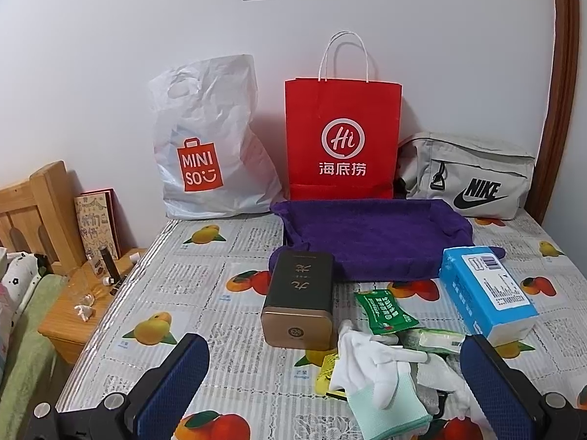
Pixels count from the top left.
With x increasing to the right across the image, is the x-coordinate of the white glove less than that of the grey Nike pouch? yes
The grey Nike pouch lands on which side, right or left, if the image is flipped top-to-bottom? right
